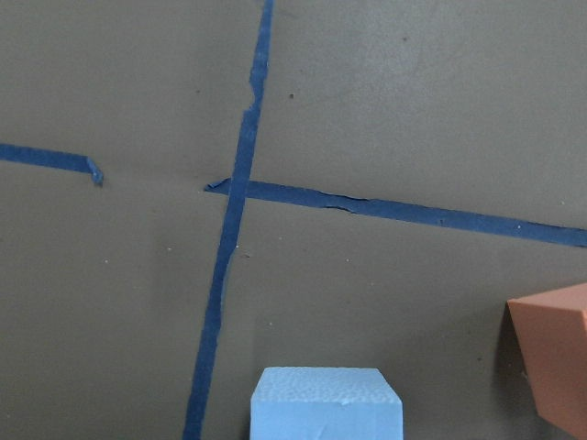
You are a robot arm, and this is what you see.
A string stretched from the point at x=529, y=175 to the point at x=369, y=313 would measure 0.115 meters.
Of the point at x=369, y=313 and the point at x=552, y=361, nearest the camera position is the point at x=552, y=361.
The distance from the camera to the point at x=419, y=159 is 0.235 meters.
The estimated depth of the point at x=469, y=158 from the camera is 0.234 meters.
Along the camera's viewing axis, the point at x=131, y=136 is 0.243 meters out.
The camera is separated from the point at x=254, y=338 by 0.227 meters.
